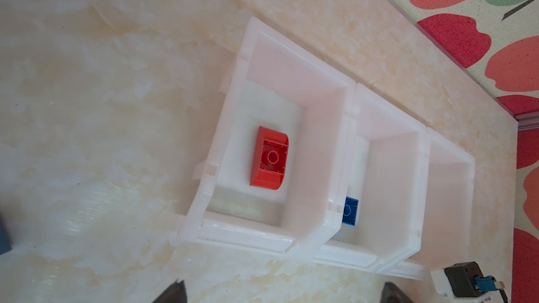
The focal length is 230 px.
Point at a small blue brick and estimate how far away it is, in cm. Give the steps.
Pixel: (351, 220)
Opposite edges: (348, 224), (352, 198)
Apparent size = √((352 - 348)² + (224 - 198)²) = 26 px
True size ≈ 3.2 cm
Distance from the camera = focal length · true size / apparent size = 230 · 3.2 / 26 = 28.3 cm
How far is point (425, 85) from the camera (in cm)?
43.5
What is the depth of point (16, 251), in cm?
17.5
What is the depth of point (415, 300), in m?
0.379
